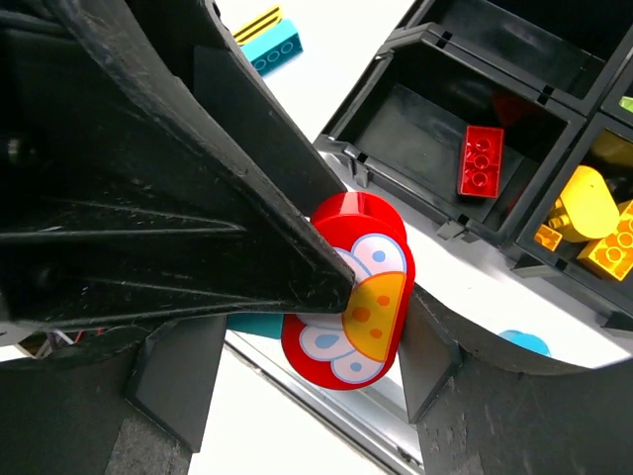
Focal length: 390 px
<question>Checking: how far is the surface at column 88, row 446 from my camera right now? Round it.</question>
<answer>6 centimetres</answer>
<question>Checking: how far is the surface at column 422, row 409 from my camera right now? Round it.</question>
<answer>10 centimetres</answer>
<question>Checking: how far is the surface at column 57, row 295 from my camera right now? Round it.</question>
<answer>9 centimetres</answer>
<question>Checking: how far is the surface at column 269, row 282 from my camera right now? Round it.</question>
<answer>10 centimetres</answer>
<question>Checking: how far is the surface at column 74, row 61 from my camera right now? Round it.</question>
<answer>7 centimetres</answer>
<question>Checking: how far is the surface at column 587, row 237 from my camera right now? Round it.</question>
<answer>32 centimetres</answer>
